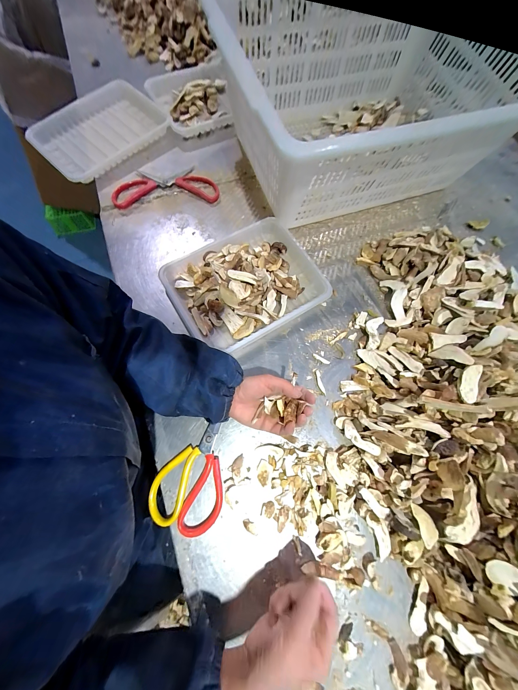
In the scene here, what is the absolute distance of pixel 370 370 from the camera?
40.5 cm

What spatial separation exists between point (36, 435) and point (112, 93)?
90.2 centimetres

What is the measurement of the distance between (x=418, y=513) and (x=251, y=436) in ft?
0.86

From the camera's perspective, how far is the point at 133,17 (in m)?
0.79

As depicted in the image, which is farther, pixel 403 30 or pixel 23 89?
pixel 23 89

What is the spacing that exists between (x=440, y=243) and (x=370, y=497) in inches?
20.19

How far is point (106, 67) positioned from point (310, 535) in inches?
48.02

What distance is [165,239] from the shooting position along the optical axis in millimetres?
482

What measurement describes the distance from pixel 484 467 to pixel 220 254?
0.52 metres

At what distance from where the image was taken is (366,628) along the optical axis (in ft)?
1.02

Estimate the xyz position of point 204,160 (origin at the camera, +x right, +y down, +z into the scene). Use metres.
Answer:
(-0.133, -0.452, 0.561)

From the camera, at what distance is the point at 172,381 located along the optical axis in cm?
32.8

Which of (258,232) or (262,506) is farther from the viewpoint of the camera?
(258,232)

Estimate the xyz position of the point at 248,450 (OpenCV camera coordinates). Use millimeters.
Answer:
(-17, 167, 361)

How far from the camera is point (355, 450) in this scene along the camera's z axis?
36.4 cm

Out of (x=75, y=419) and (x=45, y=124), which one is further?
(x=45, y=124)

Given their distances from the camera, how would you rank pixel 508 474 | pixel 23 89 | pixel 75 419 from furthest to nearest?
pixel 23 89 > pixel 508 474 > pixel 75 419

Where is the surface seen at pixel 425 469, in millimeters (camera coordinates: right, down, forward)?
(234, 176, 323)

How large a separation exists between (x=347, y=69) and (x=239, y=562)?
914 millimetres

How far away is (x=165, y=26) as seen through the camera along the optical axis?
743 mm

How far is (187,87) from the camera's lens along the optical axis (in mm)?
631

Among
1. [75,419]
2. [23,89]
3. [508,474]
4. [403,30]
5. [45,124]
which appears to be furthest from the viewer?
[23,89]

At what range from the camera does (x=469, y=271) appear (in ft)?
1.44
